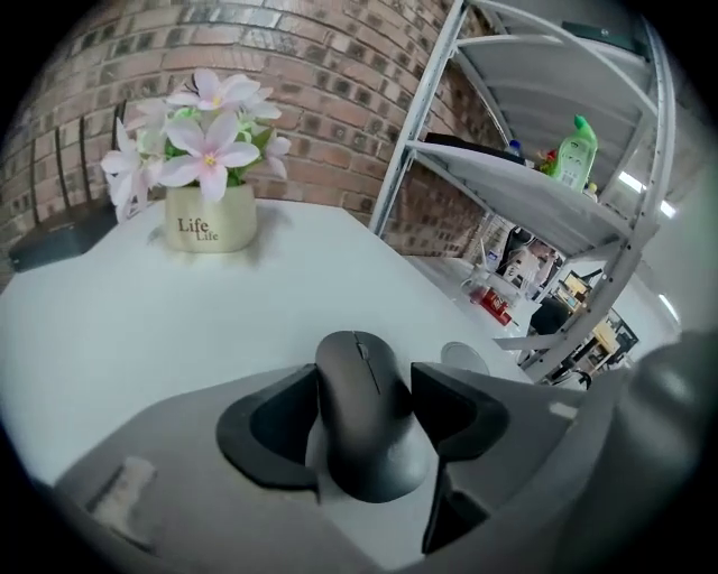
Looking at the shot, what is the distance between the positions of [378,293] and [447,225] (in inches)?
33.03

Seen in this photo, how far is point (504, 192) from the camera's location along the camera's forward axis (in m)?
0.402

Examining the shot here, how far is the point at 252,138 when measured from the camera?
13.3 cm

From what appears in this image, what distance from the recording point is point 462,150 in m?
0.295

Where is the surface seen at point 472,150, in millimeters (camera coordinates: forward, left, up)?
(312, -273, 324)

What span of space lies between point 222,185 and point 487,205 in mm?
1178

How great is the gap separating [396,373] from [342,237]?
260 mm

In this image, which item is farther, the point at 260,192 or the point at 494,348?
the point at 260,192

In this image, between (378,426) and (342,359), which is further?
(342,359)

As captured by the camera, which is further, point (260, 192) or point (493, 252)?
point (493, 252)

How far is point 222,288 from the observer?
0.438 ft

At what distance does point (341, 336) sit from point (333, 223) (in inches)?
11.67

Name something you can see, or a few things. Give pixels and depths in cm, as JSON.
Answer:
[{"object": "black mouse", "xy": [361, 409], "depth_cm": 8.6}]

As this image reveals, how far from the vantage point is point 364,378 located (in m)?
0.099

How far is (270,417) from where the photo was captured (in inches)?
2.32

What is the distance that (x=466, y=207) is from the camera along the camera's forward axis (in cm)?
83.0

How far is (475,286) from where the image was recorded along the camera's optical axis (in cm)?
56.7

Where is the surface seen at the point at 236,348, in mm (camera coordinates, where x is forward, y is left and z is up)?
(99, 89, -47)
